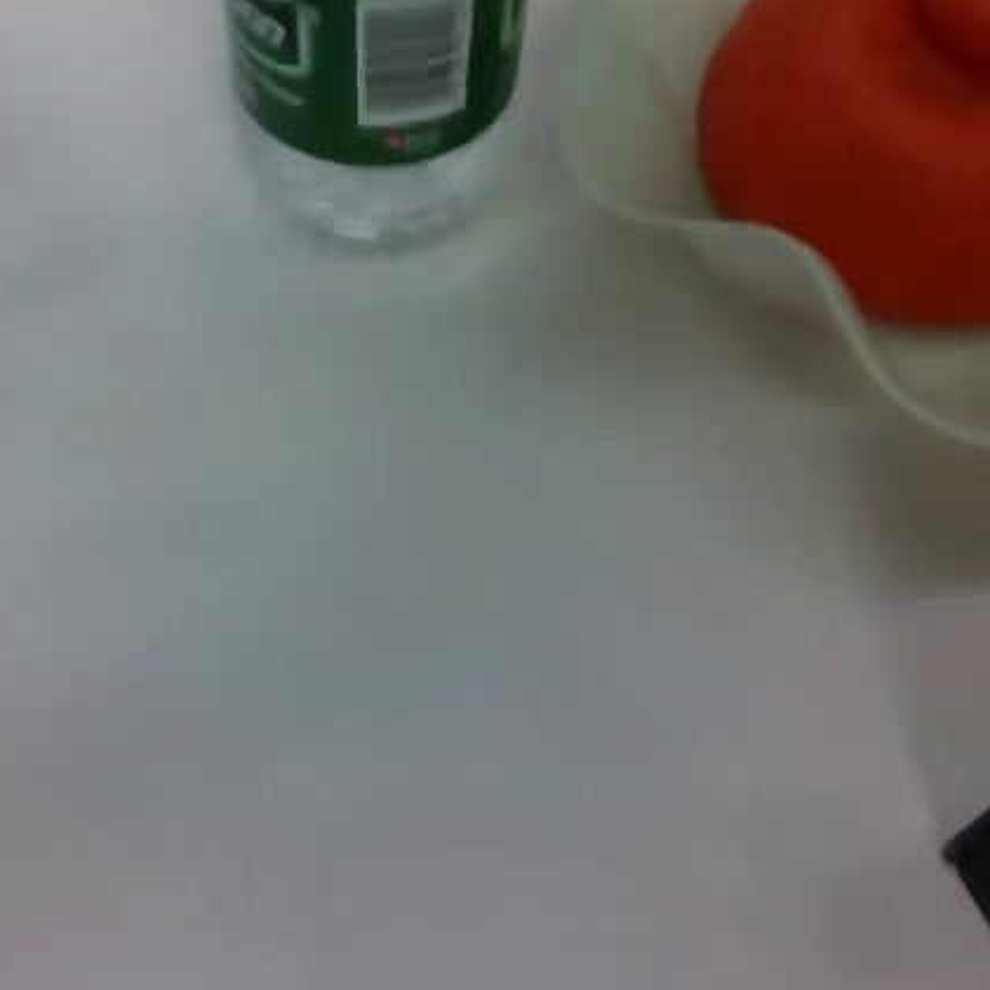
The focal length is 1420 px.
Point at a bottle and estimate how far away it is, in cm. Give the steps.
Pixel: (377, 27)
Endpoints: (233, 54), (518, 54)
Apparent span = 518 - 233 = 285 px
True span ≈ 5.4 cm
Depth = focal length * true span / apparent span = 1420 * 5.4 / 285 = 26.9 cm
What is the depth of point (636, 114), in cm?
30.9
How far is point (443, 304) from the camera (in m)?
0.30
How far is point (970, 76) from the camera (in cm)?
26.1
